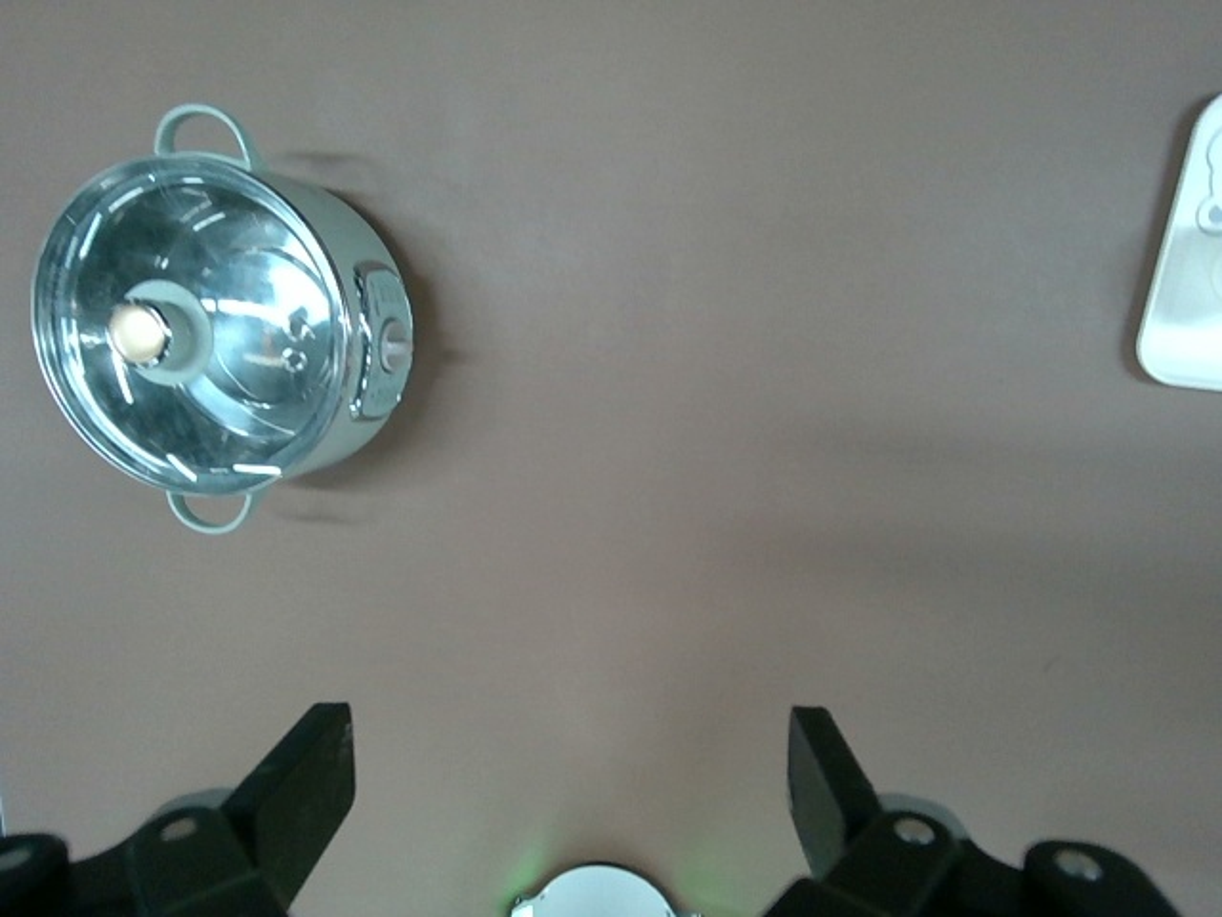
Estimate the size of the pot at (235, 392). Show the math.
Actual span ~ 26.3 cm
Edges: (93, 446), (339, 200)
Apparent span = sqrt((339 - 93)**2 + (446 - 200)**2) = 348 px
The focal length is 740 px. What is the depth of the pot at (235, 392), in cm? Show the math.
Distance from the camera = focal length * actual span / apparent span = 740 * 26.3 / 348 = 55.9 cm
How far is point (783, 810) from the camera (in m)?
0.704
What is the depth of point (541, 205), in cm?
61.8
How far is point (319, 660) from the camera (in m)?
0.721
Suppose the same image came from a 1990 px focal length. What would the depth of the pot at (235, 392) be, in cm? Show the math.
Distance from the camera = focal length * actual span / apparent span = 1990 * 26.3 / 348 = 150.4 cm
